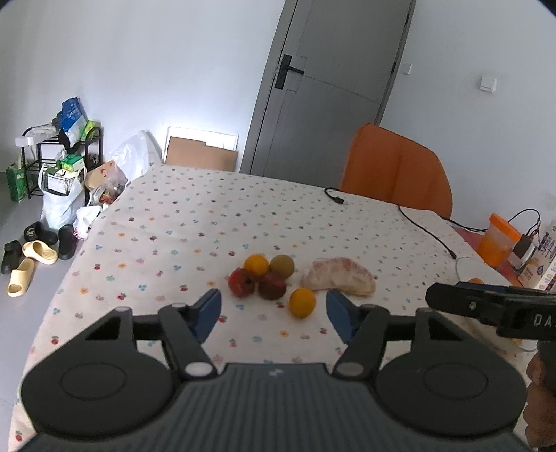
the spot at (342, 82) camera distance (inches) = 57.5
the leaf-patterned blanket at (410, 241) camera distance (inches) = Leaf-patterned blanket not found.
pixel of the yellow-orange citrus = (302, 303)
real distance the spot at (240, 25) to the spot at (282, 443) (inches) = 68.0
table pixel = (195, 223)
